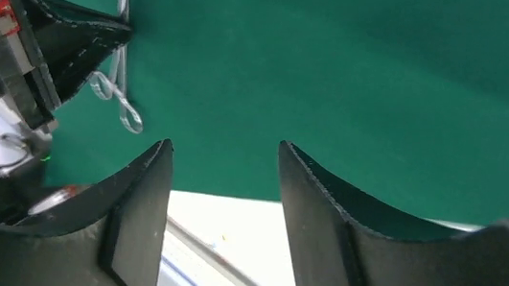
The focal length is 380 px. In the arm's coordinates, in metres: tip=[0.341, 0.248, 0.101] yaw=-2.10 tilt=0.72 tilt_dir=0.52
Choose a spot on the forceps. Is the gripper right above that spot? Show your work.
Forceps: pixel (118, 75)
Going straight down, the gripper lands at: (321, 72)
Error right in the image ~ -0.191 m
Error up in the image ~ -0.060 m
Image right, in the arm's axes = (cos(yaw), sin(yaw)) = (cos(-2.10), sin(-2.10)) = (-0.505, -0.863)
Image up, in the arm's axes = (-sin(yaw), cos(yaw)) = (0.863, -0.505)
Move = error right * image right + error up * image up = -0.191 * (-0.505, -0.863) + (-0.060) * (0.863, -0.505) = (0.045, 0.195) m
New position = tip + move = (0.341, 0.248) + (0.045, 0.195) = (0.386, 0.443) m
Distance to move = sqrt(0.045**2 + 0.195**2) = 0.200 m
Lined up (within 0.02 m)? 0.200 >= 0.02, so no
